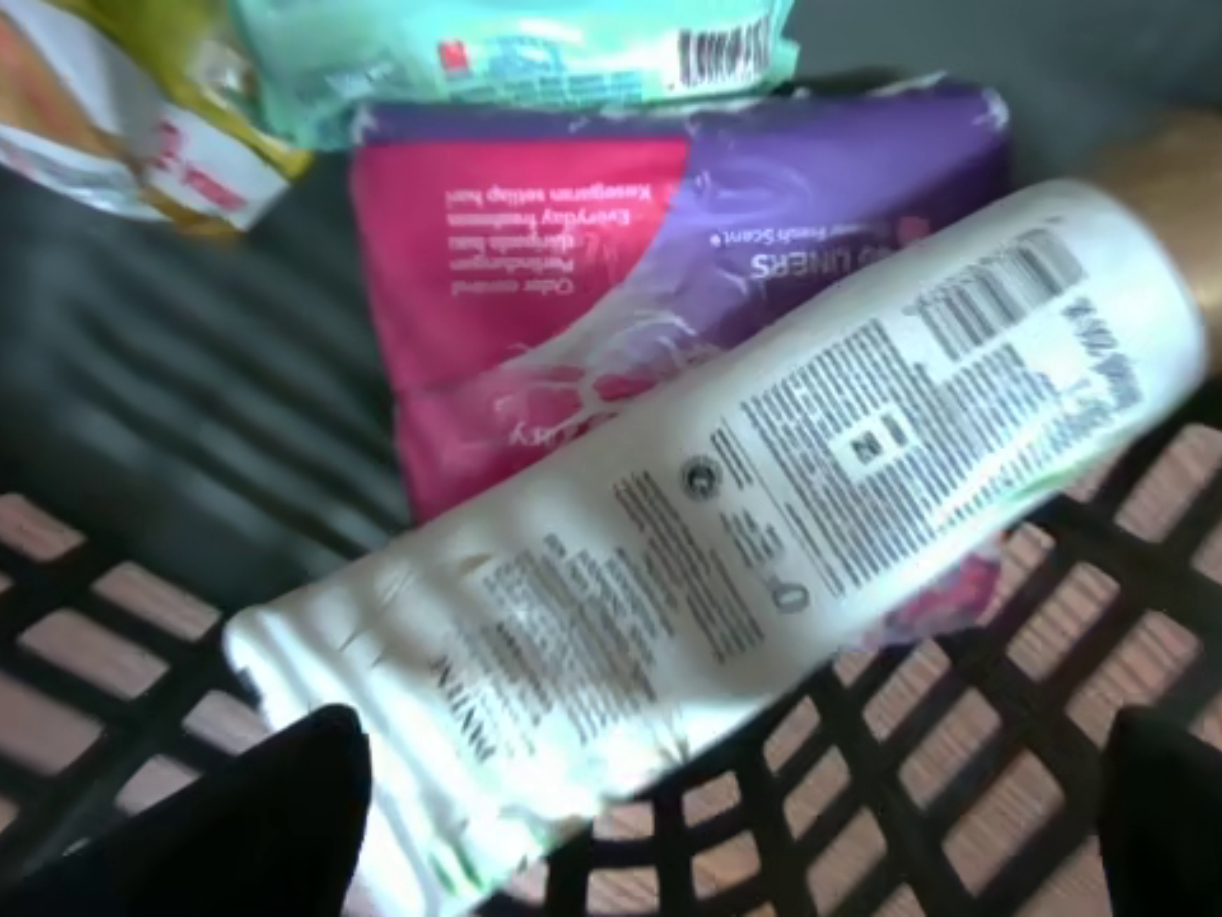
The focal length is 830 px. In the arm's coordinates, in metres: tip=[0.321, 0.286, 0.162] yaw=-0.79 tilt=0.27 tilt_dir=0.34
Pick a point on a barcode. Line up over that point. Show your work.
Barcode: at (983, 304)
Spot straight below the gripper: (677, 586)
Gap right in the image ≈ 0.051 m
Gap up in the image ≈ 0.050 m
Image right, in the arm's axes = (cos(yaw), sin(yaw)) = (cos(-0.79), sin(-0.79)) = (0.704, -0.710)
Image up, in the arm's axes = (-sin(yaw), cos(yaw)) = (0.710, 0.704)
Move = gap right * image right + gap up * image up = 0.051 * (0.704, -0.710) + 0.050 * (0.710, 0.704) = (0.071, -0.001) m
Target = tip + move = (0.321, 0.286) + (0.071, -0.001) = (0.392, 0.285) m
Length of the move = sqrt(0.071^2 + (-0.001)^2) = 0.071 m
Lined up to begin with (within 0.02 m)? 0.071 >= 0.02, so no
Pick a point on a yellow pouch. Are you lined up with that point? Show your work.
Yellow pouch: at (77, 103)
Spot straight below the gripper: (677, 586)
Gap right in the image ≈ -0.103 m
Gap up in the image ≈ 0.084 m
Image right, in the arm's axes = (cos(yaw), sin(yaw)) = (cos(-0.79), sin(-0.79)) = (0.704, -0.710)
Image up, in the arm's axes = (-sin(yaw), cos(yaw)) = (0.710, 0.704)
Move = gap right * image right + gap up * image up = -0.103 * (0.704, -0.710) + 0.084 * (0.710, 0.704) = (-0.013, 0.132) m
Target = tip + move = (0.321, 0.286) + (-0.013, 0.132) = (0.308, 0.418) m
Length of the move = sqrt((-0.013)^2 + 0.132^2) = 0.133 m
Lined up (within 0.02 m)? 0.133 >= 0.02, so no
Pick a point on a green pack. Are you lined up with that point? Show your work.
Green pack: at (512, 39)
Spot straight below the gripper: (677, 586)
Gap right in the image ≈ -0.029 m
Gap up in the image ≈ 0.100 m
Image right, in the arm's axes = (cos(yaw), sin(yaw)) = (cos(-0.79), sin(-0.79)) = (0.704, -0.710)
Image up, in the arm's axes = (-sin(yaw), cos(yaw)) = (0.710, 0.704)
Move = gap right * image right + gap up * image up = -0.029 * (0.704, -0.710) + 0.100 * (0.710, 0.704) = (0.051, 0.091) m
Target = tip + move = (0.321, 0.286) + (0.051, 0.091) = (0.372, 0.377) m
Length of the move = sqrt(0.051^2 + 0.091^2) = 0.104 m
Lined up (within 0.02 m)? 0.104 >= 0.02, so no
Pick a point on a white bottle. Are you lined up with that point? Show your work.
White bottle: at (767, 485)
Spot straight below the gripper: (677, 586)
Gap right in the image ≈ 0.015 m
Gap up in the image ≈ 0.018 m
Image right, in the arm's axes = (cos(yaw), sin(yaw)) = (cos(-0.79), sin(-0.79)) = (0.704, -0.710)
Image up, in the arm's axes = (-sin(yaw), cos(yaw)) = (0.710, 0.704)
Move = gap right * image right + gap up * image up = 0.015 * (0.704, -0.710) + 0.018 * (0.710, 0.704) = (0.023, 0.002) m
Target = tip + move = (0.321, 0.286) + (0.023, 0.002) = (0.344, 0.288) m
Length of the move = sqrt(0.023^2 + 0.002^2) = 0.023 m
Lined up (within 0.02 m)? 0.023 >= 0.02, so no
